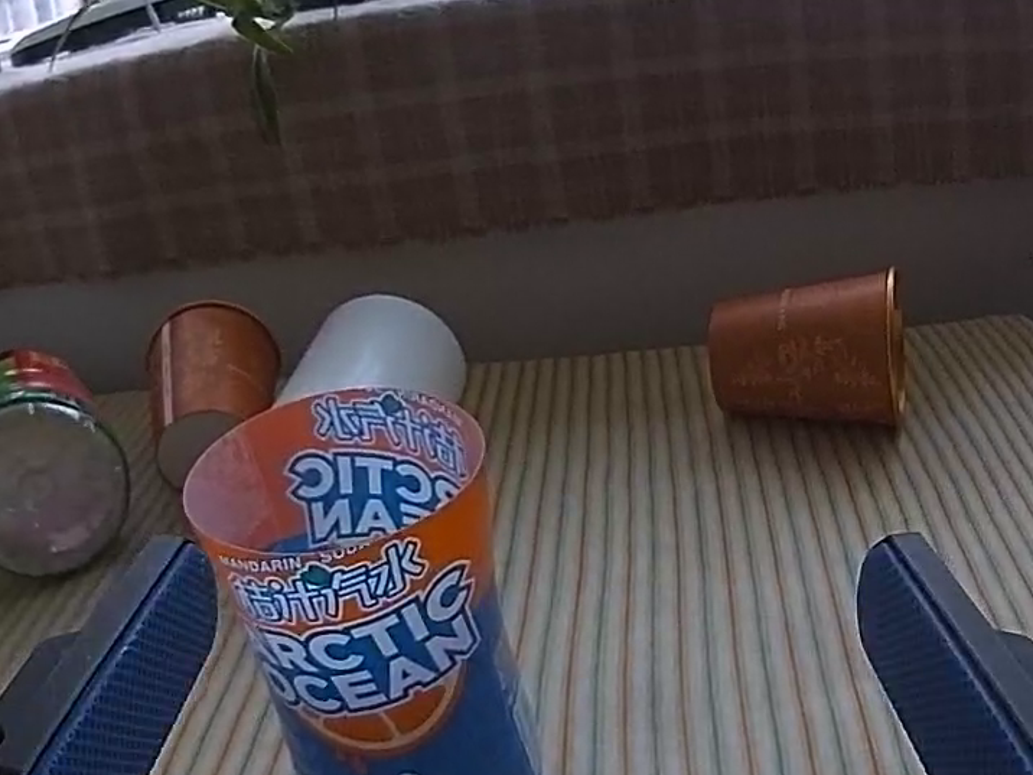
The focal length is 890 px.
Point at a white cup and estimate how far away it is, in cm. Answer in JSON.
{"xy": [374, 338], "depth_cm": 36.3}
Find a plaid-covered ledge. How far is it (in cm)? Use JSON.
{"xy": [613, 91], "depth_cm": 46.1}
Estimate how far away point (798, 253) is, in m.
0.494
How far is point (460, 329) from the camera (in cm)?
51.6
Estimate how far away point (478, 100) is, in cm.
46.4
